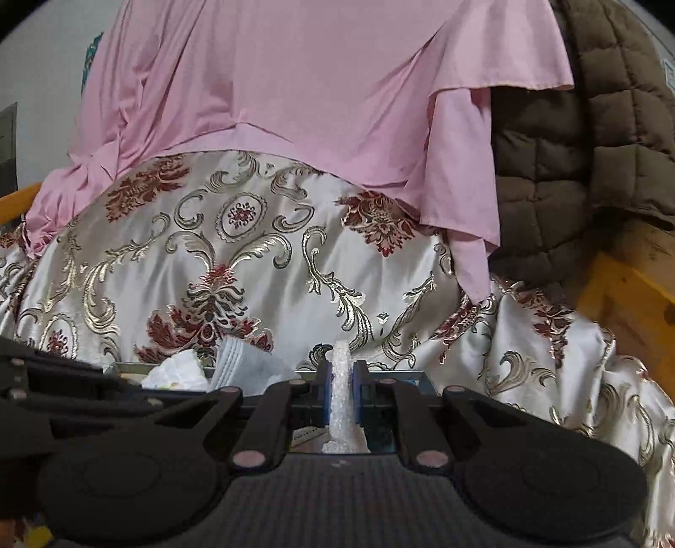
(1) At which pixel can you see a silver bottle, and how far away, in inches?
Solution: not in view
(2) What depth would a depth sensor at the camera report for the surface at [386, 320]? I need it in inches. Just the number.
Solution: 13.7
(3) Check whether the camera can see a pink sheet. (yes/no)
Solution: yes
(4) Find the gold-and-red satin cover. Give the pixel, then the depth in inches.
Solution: [270, 269], 13.2 inches
